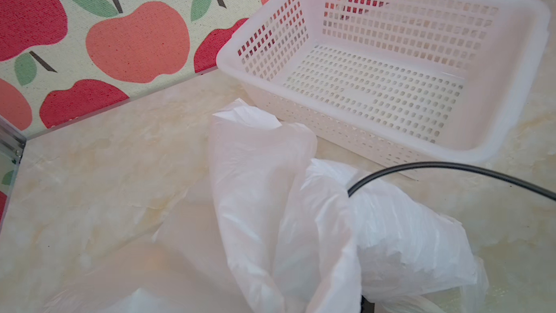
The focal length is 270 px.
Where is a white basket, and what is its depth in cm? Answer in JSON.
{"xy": [400, 64], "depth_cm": 45.3}
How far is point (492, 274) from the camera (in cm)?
28.2
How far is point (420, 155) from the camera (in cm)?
27.7
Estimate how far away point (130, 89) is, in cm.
57.9
